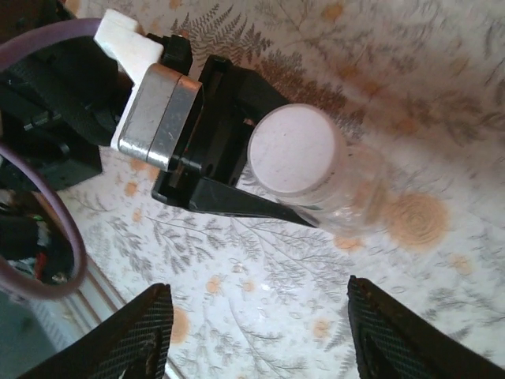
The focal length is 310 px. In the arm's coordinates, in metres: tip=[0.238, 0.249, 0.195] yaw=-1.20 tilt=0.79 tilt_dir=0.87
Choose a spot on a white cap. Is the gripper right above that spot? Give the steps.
White cap: pixel (293, 150)
Spot straight below the gripper: (355, 268)
Gap right in the image: about 0.005 m (measured parallel to the ground, though from here the point appears left of the landing spot)
Gap up in the image: about 0.053 m
Image right, in the arm's axes = (cos(yaw), sin(yaw)) = (cos(-1.20), sin(-1.20)) = (0.362, -0.932)
Image up, in the arm's axes = (-sin(yaw), cos(yaw)) = (0.932, 0.362)
Move = gap right * image right + gap up * image up = 0.005 * (0.362, -0.932) + 0.053 * (0.932, 0.362) = (0.051, 0.015) m
New position = tip + move = (0.238, 0.249) + (0.051, 0.015) = (0.289, 0.264) m
Distance to move = sqrt(0.051^2 + 0.015^2) = 0.053 m
Lined up (within 0.02 m)? 0.053 >= 0.02, so no
